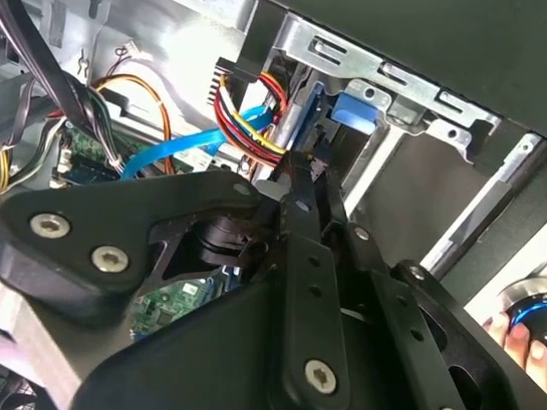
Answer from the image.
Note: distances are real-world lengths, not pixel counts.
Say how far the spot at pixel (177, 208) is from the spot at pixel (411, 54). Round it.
9 centimeters

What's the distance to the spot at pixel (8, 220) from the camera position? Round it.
7 centimeters

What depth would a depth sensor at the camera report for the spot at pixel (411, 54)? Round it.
12 centimeters

